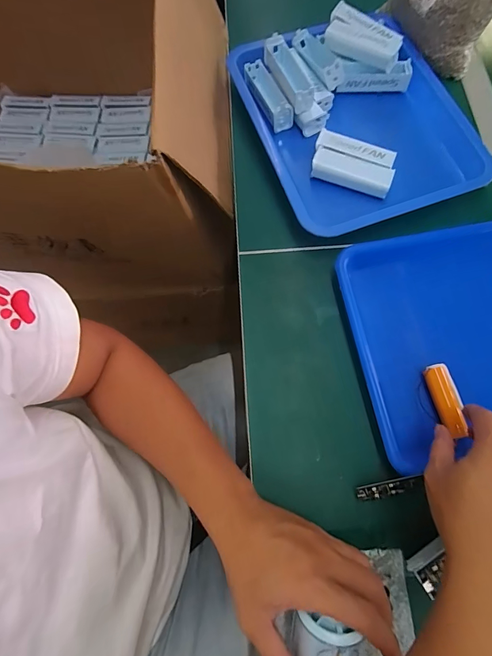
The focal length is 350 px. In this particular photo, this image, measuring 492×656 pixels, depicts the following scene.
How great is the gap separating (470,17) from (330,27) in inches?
7.21

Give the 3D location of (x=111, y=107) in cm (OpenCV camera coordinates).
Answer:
(-26.4, -44.8, 71.7)

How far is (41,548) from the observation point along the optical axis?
9.94 inches

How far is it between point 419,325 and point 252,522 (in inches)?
12.87

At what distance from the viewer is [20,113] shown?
74.9 cm

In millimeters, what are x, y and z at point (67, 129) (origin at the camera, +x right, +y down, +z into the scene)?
(-354, -405, 728)

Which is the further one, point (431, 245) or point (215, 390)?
point (215, 390)

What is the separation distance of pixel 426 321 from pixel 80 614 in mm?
463

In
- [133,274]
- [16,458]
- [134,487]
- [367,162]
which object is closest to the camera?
[16,458]

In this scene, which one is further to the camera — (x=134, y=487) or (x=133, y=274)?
(x=133, y=274)

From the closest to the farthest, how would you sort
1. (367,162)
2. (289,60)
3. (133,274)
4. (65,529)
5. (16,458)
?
(16,458), (65,529), (367,162), (289,60), (133,274)

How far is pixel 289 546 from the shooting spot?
0.285 metres

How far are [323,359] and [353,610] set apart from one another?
21.7 cm

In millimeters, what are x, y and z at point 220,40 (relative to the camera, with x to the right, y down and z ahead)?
(-34, -429, 509)

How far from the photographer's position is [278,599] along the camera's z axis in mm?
271

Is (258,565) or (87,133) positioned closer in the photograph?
(258,565)

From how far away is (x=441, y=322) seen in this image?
17.66 inches

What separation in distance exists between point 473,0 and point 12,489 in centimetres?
69.8

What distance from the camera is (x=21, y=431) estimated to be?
0.263 metres

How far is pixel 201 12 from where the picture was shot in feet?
1.505

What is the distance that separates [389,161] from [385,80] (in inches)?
5.61

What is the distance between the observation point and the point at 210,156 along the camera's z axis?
0.446 meters

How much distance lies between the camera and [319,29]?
47.4 centimetres
